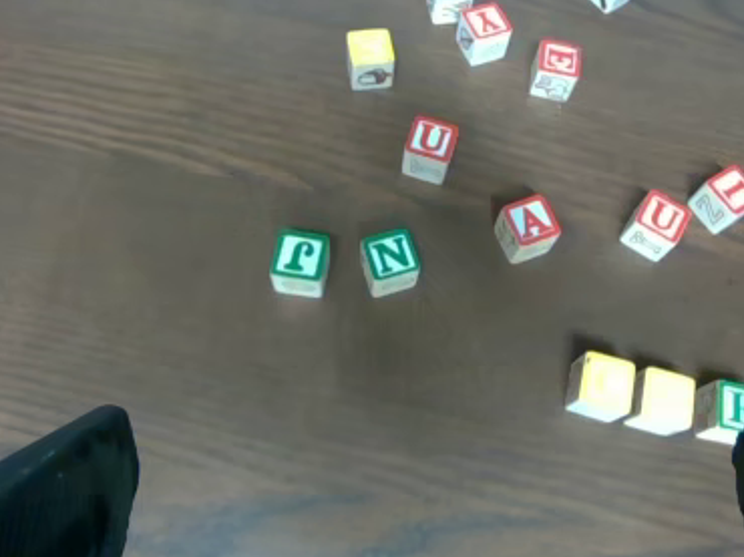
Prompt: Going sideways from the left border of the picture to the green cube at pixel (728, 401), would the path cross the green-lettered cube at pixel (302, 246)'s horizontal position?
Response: yes

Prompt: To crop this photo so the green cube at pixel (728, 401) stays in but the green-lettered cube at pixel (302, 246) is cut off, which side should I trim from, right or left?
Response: left

